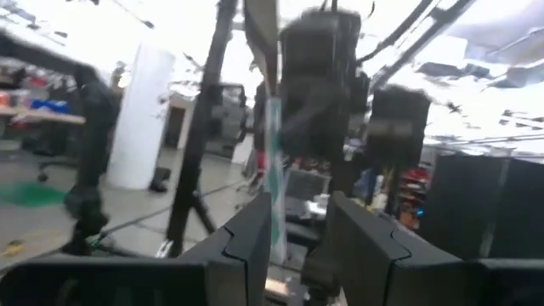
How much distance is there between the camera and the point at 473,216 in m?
3.434

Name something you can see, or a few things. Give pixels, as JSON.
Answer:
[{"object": "knife", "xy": [272, 137]}]

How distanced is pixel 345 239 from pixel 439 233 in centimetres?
443.3

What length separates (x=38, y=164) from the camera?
4.064m

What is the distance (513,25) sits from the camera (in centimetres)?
321.2

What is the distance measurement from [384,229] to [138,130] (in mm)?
5062

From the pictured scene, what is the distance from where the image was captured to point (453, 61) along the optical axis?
3.726 m

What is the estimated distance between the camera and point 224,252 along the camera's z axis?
0.197 feet

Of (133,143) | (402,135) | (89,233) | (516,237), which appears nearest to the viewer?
(402,135)

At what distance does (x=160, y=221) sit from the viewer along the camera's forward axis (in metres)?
3.414

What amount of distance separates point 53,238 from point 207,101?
2.687 metres

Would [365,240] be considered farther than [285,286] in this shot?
No

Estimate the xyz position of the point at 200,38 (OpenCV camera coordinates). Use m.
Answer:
(-1.241, -1.986, 4.671)

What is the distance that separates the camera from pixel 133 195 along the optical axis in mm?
4228

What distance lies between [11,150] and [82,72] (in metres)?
4.661

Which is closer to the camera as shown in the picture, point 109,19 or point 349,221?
point 349,221

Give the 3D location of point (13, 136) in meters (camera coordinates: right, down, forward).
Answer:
(-3.741, -0.274, 3.927)

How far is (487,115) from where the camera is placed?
4.003 meters
